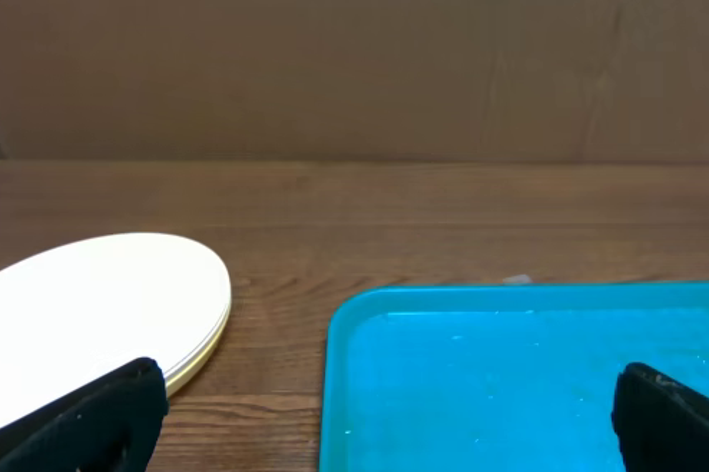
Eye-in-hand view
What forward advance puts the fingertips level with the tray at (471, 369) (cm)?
16.5 centimetres.
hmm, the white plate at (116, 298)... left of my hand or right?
It's left for the white plate at (116, 298).
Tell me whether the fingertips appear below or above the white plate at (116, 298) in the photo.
The fingertips appear below the white plate at (116, 298) in the photo.
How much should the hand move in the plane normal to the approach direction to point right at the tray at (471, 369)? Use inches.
The in-plane displacement from the gripper axis to the tray at (471, 369) amounts to 2.2 inches to the right and 6.1 inches down.
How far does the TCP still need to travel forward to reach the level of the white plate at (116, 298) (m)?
Still 0.216 metres.
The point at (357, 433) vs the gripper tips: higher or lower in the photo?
In the photo, the point at (357, 433) appears lower than the gripper tips.
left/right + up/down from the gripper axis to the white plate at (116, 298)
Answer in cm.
The alignment correction needed for the white plate at (116, 298) in gripper coordinates is 20.7 centimetres to the left and 13.6 centimetres down.
